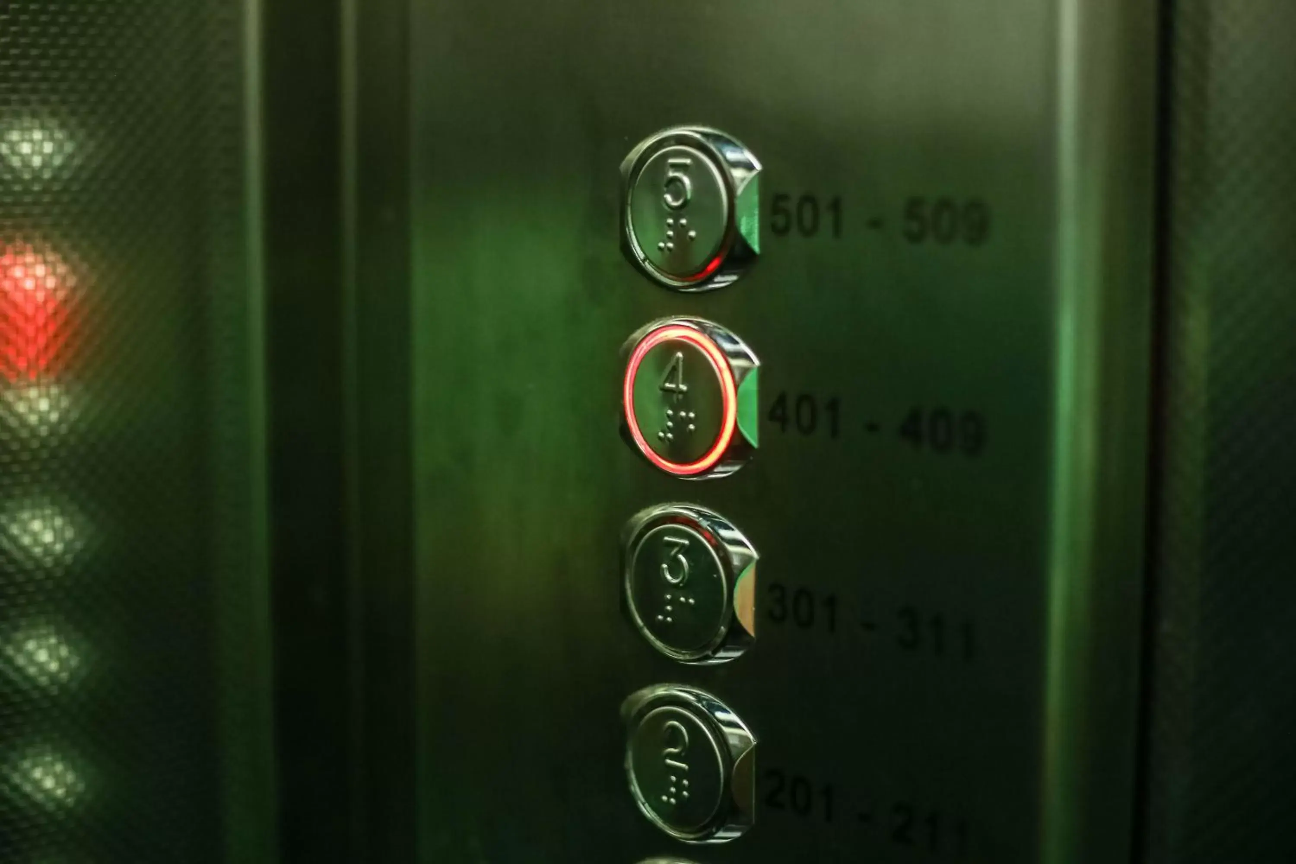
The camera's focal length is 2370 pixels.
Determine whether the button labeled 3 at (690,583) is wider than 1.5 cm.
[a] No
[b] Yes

[b] Yes

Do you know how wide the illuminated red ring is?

3.0 cm

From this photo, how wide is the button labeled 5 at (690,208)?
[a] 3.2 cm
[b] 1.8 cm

[a] 3.2 cm

